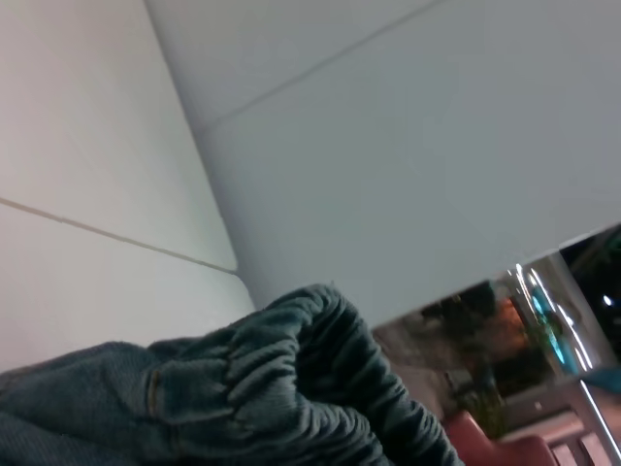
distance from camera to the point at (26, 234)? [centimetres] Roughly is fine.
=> Maybe 44 cm.
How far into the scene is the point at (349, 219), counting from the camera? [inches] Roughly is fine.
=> It's about 32 in away.
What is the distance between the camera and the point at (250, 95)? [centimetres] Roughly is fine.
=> Looks like 89 cm.
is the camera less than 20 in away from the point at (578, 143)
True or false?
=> false
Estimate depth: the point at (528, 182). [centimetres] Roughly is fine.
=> It's about 75 cm away.
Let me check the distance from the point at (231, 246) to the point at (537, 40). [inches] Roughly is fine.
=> Looks like 20 in.
